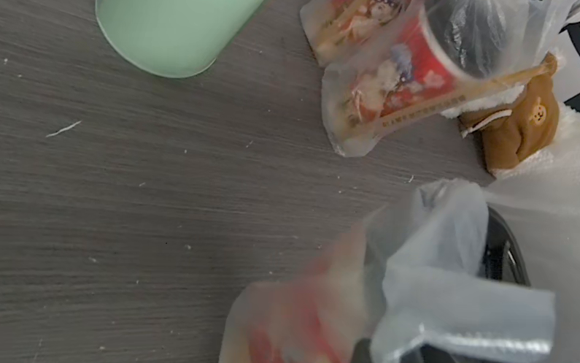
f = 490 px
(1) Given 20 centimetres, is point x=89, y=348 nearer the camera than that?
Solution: No
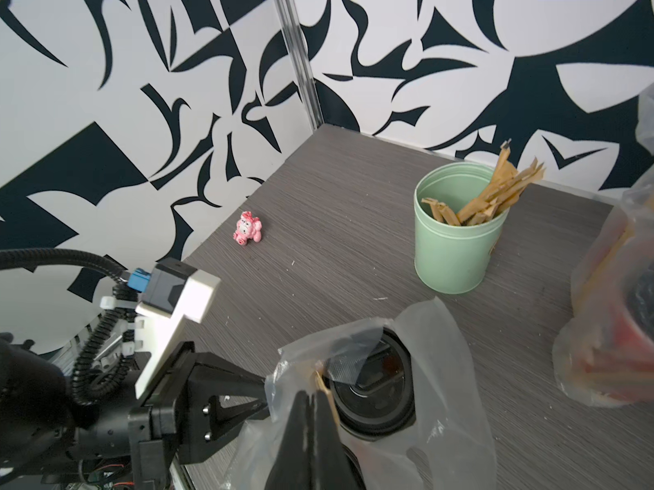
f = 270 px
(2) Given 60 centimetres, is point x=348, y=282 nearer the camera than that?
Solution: Yes
